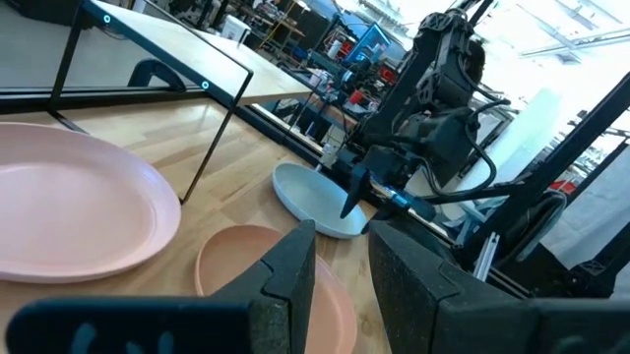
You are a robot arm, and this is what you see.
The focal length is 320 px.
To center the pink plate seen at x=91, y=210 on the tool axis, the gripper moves 23 cm to the left and 8 cm down.
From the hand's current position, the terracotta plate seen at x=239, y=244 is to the left.
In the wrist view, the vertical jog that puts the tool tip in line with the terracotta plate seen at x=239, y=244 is 15 cm down.
